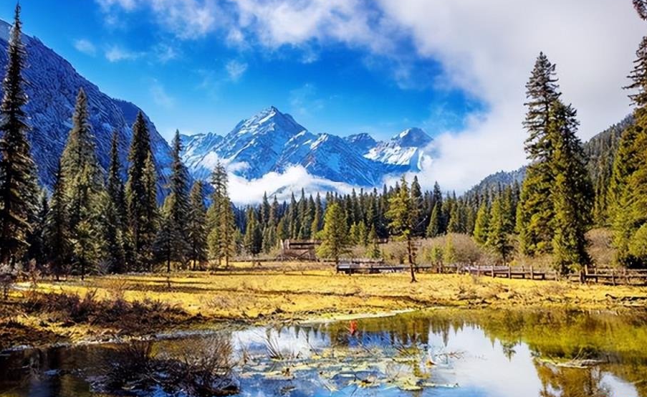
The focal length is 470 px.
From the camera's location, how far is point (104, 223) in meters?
51.3

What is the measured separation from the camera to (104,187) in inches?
2452

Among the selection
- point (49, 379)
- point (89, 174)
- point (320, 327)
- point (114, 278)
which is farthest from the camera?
point (89, 174)

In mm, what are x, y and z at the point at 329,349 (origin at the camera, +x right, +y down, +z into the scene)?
(222, 5922, 18399)

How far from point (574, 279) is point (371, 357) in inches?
1312

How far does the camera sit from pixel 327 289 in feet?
133

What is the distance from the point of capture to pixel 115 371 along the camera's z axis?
13433 mm

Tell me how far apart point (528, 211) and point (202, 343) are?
39346mm

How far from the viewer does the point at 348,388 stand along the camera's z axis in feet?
44.7

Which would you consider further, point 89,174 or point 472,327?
point 89,174

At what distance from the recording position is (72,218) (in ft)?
151

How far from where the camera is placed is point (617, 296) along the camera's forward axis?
33.5 meters

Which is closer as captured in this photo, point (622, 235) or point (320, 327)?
point (320, 327)

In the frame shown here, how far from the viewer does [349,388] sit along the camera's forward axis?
1363 cm

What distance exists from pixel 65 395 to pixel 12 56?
28.2 m

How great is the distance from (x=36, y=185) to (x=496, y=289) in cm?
5455

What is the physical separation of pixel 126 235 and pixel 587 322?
1950 inches

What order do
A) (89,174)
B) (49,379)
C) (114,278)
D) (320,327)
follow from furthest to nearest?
(89,174), (114,278), (320,327), (49,379)

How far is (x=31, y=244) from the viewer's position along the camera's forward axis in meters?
56.2

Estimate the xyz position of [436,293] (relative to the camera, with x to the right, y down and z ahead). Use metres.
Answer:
(9.22, 7.74, 38.29)

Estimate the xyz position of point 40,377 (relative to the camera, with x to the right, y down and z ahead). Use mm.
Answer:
(-8335, 5264, 13725)

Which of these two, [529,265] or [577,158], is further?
[529,265]

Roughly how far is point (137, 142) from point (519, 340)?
5669 centimetres
